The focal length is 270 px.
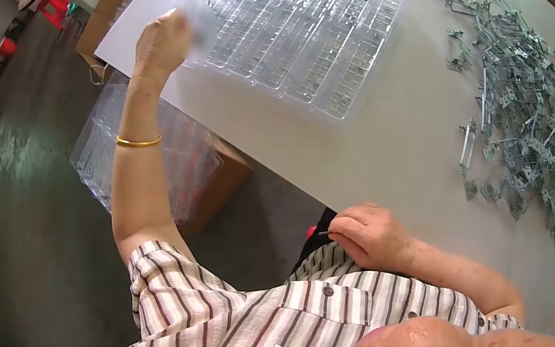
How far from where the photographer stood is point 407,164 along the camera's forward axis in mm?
406

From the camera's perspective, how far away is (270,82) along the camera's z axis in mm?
407

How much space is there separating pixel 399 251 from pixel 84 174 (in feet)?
2.823

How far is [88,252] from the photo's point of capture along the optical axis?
1.345m

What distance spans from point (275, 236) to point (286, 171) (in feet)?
2.548

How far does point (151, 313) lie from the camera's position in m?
0.215

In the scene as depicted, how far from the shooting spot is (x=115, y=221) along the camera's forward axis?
31.0 cm

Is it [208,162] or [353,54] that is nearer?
[353,54]

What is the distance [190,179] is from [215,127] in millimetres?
206

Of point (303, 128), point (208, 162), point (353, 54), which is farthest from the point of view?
point (208, 162)

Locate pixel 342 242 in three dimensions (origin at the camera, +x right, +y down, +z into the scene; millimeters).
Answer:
(94, 99, 366)

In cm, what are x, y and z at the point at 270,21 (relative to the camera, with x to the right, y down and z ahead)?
(-1.1, -27.1, 41.9)

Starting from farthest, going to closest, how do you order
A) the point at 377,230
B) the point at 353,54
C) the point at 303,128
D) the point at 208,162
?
the point at 208,162
the point at 303,128
the point at 353,54
the point at 377,230

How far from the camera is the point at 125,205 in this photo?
11.94 inches

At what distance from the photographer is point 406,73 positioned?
41.4 centimetres

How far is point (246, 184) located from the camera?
4.022ft

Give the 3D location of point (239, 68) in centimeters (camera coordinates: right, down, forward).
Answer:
(-6.4, -17.7, 42.0)

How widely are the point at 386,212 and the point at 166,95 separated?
1.588 ft

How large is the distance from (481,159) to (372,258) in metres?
0.278

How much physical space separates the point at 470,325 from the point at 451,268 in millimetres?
120

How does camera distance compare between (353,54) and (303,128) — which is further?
(303,128)

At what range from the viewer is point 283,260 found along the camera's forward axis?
1158 millimetres
